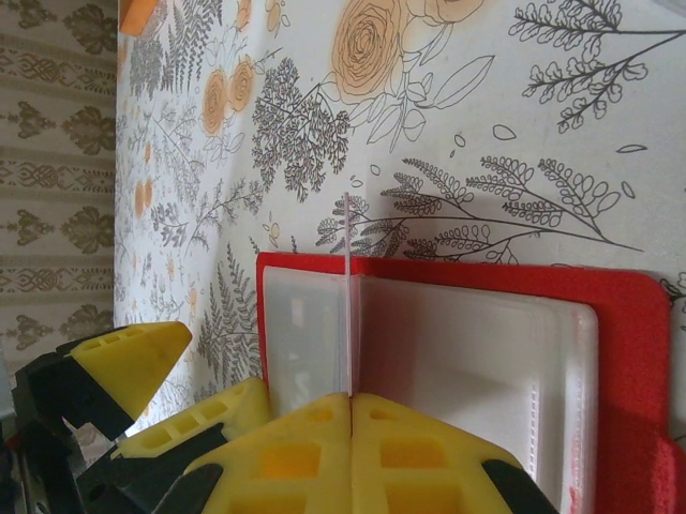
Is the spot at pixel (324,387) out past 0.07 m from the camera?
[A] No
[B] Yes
[B] Yes
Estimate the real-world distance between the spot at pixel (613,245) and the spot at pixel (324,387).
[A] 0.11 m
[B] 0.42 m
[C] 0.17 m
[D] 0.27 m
[A] 0.11 m
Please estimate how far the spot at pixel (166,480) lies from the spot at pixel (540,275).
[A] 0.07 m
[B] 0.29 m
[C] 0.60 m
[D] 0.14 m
[D] 0.14 m
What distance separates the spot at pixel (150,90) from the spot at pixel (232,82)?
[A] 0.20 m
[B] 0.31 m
[A] 0.20 m
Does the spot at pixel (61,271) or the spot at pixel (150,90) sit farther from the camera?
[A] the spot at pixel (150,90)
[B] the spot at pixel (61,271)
[B] the spot at pixel (61,271)
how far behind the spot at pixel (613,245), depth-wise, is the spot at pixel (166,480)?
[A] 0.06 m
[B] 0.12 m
[A] 0.06 m
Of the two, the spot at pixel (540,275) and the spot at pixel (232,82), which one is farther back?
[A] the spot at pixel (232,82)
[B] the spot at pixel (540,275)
[A] the spot at pixel (232,82)
